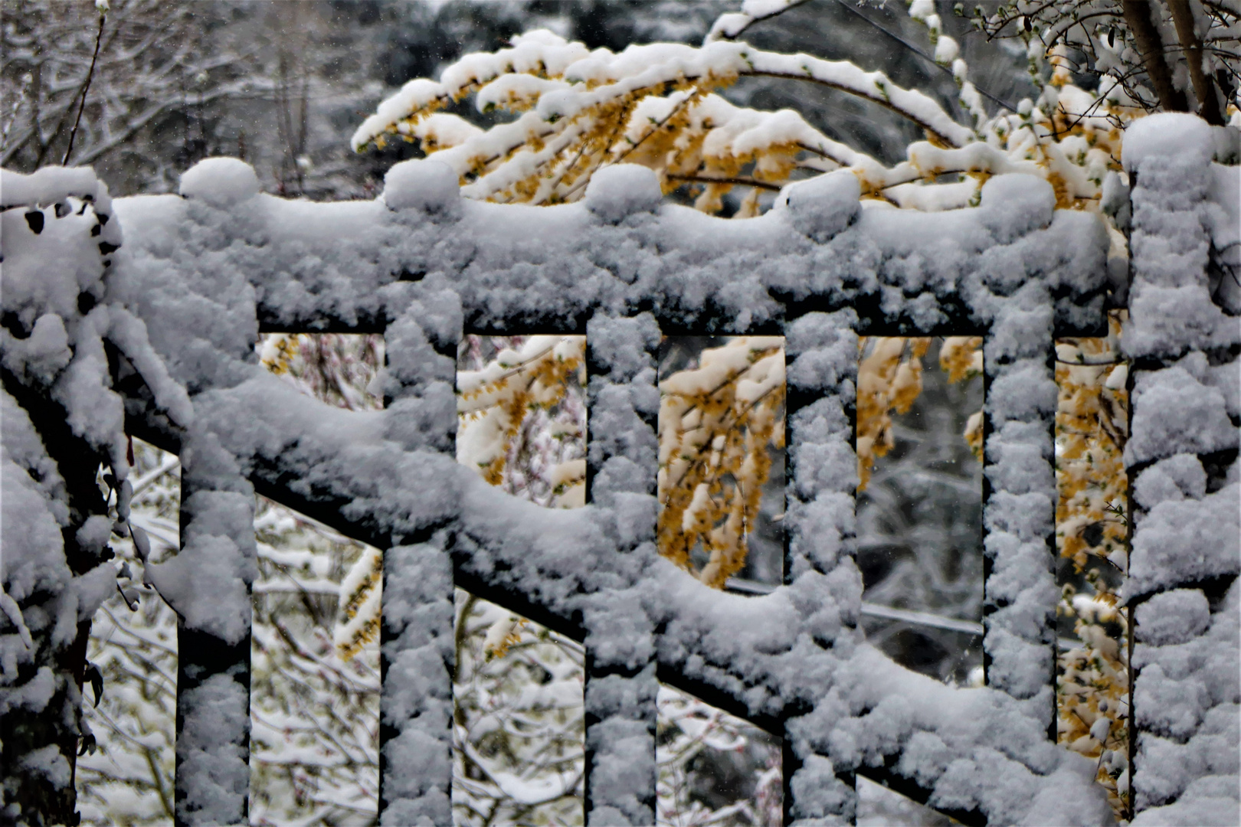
closest to cam between the thin twig at (86, 88) and the snow-covered post cap at (1168, 140)? the snow-covered post cap
